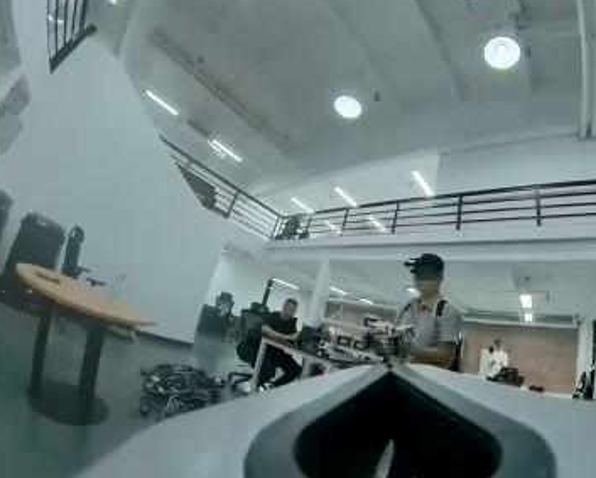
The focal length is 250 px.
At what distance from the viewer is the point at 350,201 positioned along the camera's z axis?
7755 mm

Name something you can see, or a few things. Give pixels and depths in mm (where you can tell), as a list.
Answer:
- dark cap (428,266): 1298 mm
- mezzanine railing (487,208): 3032 mm
- table (81,298)

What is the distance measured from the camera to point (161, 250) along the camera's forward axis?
3921mm

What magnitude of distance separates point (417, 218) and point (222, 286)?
4821mm

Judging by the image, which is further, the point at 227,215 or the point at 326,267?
the point at 227,215

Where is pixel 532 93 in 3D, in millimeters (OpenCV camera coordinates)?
(3860, -2666, 2795)

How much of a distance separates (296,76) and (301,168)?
2.46 metres

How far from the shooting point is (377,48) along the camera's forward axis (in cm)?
372.0

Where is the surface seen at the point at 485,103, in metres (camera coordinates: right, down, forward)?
(3.266, -2.594, 3.476)

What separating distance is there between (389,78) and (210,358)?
568.5 cm

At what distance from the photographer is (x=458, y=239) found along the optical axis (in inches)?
119.00

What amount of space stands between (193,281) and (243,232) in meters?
2.21

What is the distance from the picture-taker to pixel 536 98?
274.2cm

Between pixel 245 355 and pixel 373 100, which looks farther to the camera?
pixel 373 100

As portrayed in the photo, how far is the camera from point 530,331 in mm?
4514

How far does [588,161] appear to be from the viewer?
1981 mm

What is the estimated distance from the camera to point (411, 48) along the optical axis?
135.32 inches

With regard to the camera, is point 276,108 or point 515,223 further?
point 276,108
